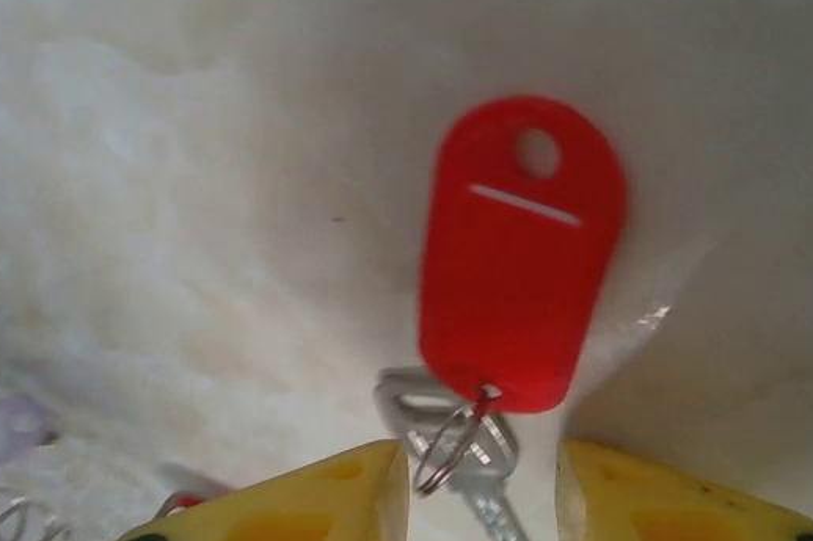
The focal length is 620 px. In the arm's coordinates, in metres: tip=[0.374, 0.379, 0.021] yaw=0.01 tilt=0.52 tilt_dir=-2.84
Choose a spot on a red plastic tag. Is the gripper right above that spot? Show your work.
Red plastic tag: at (518, 240)
Going straight down, the gripper lands at: (500, 440)
Error right in the picture ≈ 0.002 m
Error up in the picture ≈ 0.041 m
Picture right, in the arm's axes = (cos(yaw), sin(yaw)) = (cos(0.01), sin(0.01)) = (1.000, 0.010)
Picture up, in the arm's axes = (-sin(yaw), cos(yaw)) = (-0.010, 1.000)
Move = error right · picture right + error up · picture up = 0.002 · (1.000, 0.010) + 0.041 · (-0.010, 1.000) = (0.002, 0.041) m
Target = tip + move = (0.374, 0.379) + (0.002, 0.041) = (0.376, 0.420) m
Length of the move = √(0.002² + 0.041²) = 0.041 m
Lined up (within 0.02 m)? 0.041 ≥ 0.02, so no
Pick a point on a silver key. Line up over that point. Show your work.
Silver key: at (418, 405)
Going straight down, the gripper lands at: (500, 440)
Error right in the picture ≈ -0.016 m
Error up in the picture ≈ -0.002 m
Picture right, in the arm's axes = (cos(yaw), sin(yaw)) = (cos(0.01), sin(0.01)) = (1.000, 0.010)
Picture up, in the arm's axes = (-sin(yaw), cos(yaw)) = (-0.010, 1.000)
Move = error right · picture right + error up · picture up = -0.016 · (1.000, 0.010) + (-0.002) · (-0.010, 1.000) = (-0.016, -0.002) m
Target = tip + move = (0.374, 0.379) + (-0.016, -0.002) = (0.358, 0.377) m
Length of the move = √((-0.016)² + (-0.002)²) = 0.016 m
Lined up before moving (within 0.02 m)? 0.016 < 0.02, so yes
